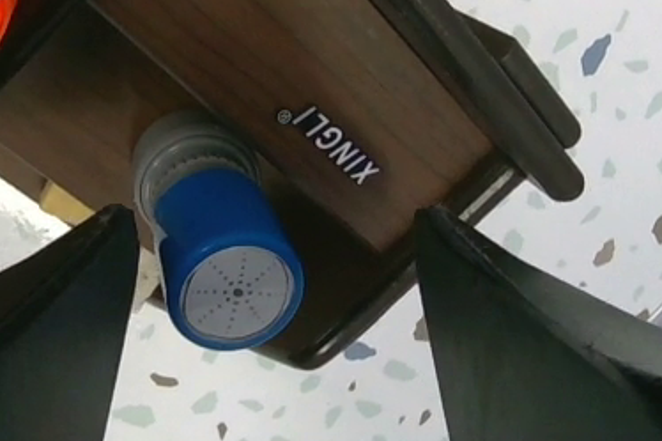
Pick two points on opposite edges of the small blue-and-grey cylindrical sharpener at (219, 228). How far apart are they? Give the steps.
Actual size ≈ 2.5 cm
Opposite edges: (157, 247), (274, 212)
Apparent size = √((274 - 157)² + (247 - 212)²) = 122 px
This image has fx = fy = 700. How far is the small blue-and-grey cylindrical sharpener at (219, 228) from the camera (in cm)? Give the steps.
Distance from the camera = focal length × actual size / apparent size = 700 × 2.5 / 122 = 14.3 cm
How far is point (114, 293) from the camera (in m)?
0.13
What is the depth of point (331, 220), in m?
0.17
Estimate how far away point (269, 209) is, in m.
0.15
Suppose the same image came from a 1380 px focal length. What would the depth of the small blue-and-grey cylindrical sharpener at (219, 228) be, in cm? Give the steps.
Distance from the camera = focal length × actual size / apparent size = 1380 × 2.5 / 122 = 28.3 cm
